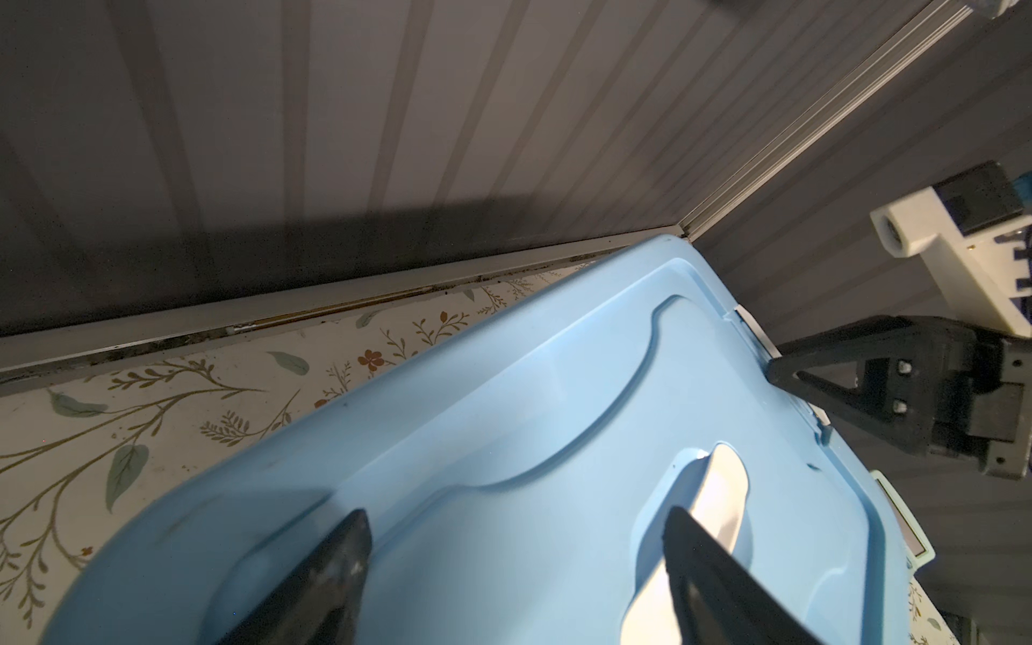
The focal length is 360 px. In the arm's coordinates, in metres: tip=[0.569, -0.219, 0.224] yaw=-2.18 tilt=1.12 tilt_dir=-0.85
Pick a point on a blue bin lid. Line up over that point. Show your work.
Blue bin lid: pixel (510, 480)
Going straight down, the gripper lands at: (480, 541)
Gap right in the picture: about 0.010 m
Gap up in the picture: about 0.018 m
Picture right, in the arm's axes = (cos(yaw), sin(yaw)) = (cos(-2.18), sin(-2.18)) = (-0.572, -0.820)
Picture up, in the arm's axes = (-sin(yaw), cos(yaw)) = (0.820, -0.572)
Move = gap right * picture right + gap up * picture up = 0.010 * (-0.572, -0.820) + 0.018 * (0.820, -0.572) = (0.009, -0.018) m
New position = tip + move = (0.569, -0.219) + (0.009, -0.018) = (0.578, -0.237) m
Distance to move = sqrt(0.009^2 + (-0.018)^2) = 0.02012 m
Already lined up (within 0.02 m)? 0.02012 >= 0.02, so no
